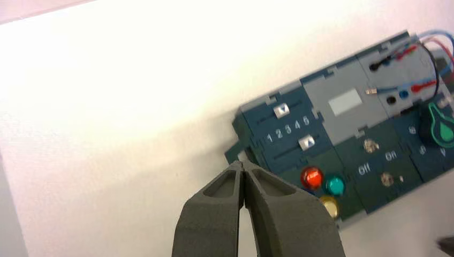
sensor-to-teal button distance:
31.8 cm
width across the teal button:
2.5 cm
